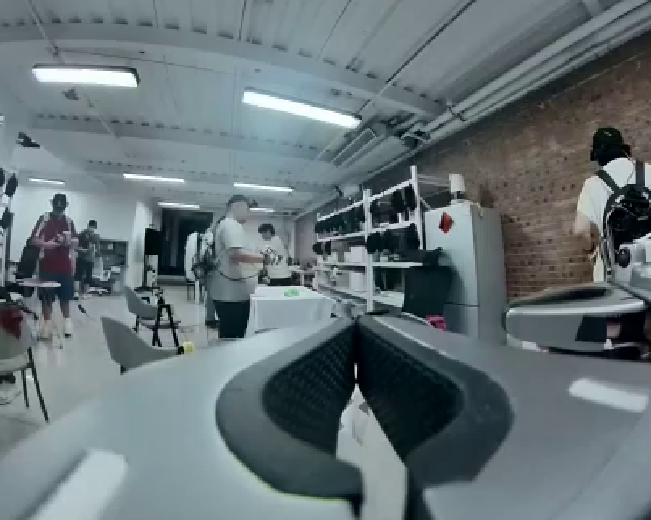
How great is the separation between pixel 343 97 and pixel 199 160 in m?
3.351

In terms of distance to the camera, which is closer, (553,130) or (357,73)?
(553,130)

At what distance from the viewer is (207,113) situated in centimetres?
274.3

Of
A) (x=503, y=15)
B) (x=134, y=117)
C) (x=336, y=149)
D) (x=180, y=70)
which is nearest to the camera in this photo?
(x=503, y=15)

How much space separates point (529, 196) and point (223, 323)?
9.737 ft

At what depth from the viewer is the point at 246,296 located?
209.6 centimetres

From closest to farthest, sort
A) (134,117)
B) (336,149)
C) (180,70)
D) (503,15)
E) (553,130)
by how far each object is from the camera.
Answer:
1. (503,15)
2. (553,130)
3. (180,70)
4. (134,117)
5. (336,149)

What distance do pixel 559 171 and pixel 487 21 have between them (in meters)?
1.474

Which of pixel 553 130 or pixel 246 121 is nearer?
pixel 553 130

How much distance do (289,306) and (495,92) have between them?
273.3cm

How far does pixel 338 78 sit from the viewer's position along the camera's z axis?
74.42 inches

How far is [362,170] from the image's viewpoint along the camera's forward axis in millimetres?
4214

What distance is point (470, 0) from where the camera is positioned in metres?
0.950

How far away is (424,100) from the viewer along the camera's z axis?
2294 mm

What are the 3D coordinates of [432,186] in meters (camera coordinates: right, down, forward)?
(1.185, -0.787, 2.436)

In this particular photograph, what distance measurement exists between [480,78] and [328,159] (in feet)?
9.062

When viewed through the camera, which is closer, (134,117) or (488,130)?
(488,130)

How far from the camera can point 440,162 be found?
2.752 metres

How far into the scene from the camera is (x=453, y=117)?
206.3cm

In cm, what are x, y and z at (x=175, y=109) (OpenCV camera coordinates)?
(-206.1, -185.6, 256.4)

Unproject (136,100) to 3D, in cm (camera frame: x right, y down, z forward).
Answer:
(-251.5, -184.4, 228.7)

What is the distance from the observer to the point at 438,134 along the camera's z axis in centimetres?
242.7

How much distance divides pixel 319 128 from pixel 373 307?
2.658 m
